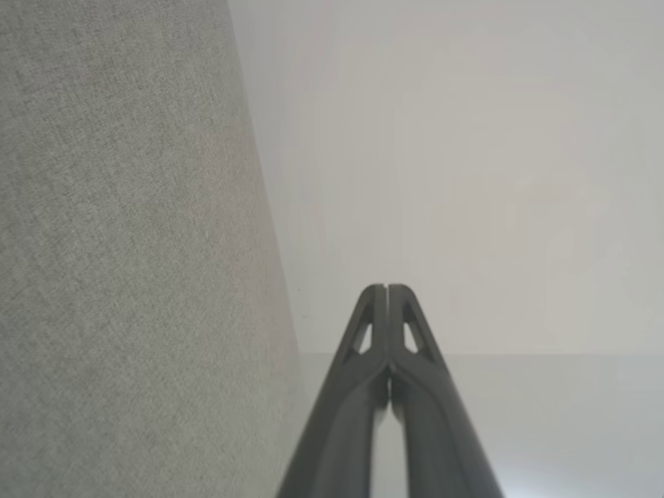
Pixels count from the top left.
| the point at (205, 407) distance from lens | 295 millimetres |
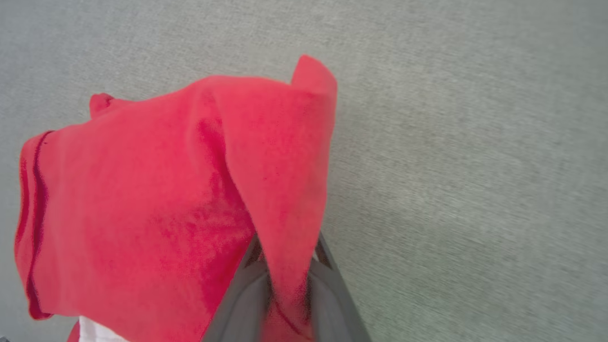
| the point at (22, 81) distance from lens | 224 millimetres |
